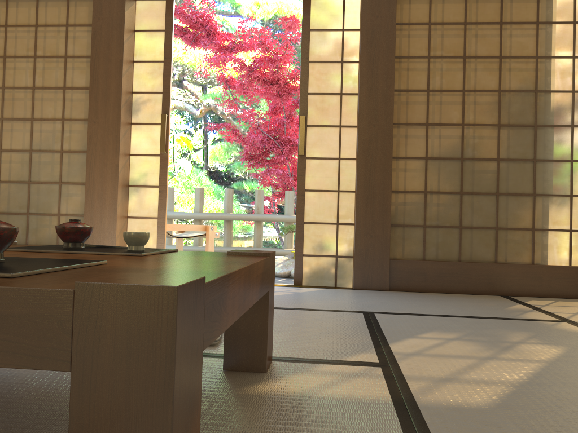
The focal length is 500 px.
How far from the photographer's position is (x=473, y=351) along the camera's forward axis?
1805mm

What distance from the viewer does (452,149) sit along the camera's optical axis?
366 centimetres

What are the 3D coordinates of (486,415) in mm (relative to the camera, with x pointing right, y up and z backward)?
(462, -466, -1169)

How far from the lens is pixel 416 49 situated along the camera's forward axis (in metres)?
3.71

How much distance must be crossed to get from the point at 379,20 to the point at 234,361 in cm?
297

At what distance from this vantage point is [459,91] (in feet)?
12.0

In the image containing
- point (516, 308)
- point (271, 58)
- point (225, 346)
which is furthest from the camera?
point (271, 58)

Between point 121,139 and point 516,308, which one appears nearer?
point 516,308

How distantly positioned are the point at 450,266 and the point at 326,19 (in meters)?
2.10

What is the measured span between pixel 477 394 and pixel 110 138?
3.27 m

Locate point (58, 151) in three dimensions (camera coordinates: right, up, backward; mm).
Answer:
(-1810, 507, -3929)

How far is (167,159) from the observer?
3.95 metres

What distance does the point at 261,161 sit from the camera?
22.8ft

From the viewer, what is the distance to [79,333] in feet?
2.00

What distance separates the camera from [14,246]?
158 cm

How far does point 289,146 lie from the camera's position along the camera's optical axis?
675cm

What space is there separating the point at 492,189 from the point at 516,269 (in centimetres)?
59

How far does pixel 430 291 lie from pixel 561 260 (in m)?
0.95

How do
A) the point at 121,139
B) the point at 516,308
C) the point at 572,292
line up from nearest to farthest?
the point at 516,308
the point at 572,292
the point at 121,139

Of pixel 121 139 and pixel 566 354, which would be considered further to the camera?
pixel 121 139

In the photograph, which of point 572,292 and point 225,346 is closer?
point 225,346

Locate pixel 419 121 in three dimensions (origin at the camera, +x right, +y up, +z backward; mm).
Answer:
(959, 701, -3689)

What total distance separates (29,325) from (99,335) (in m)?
0.09
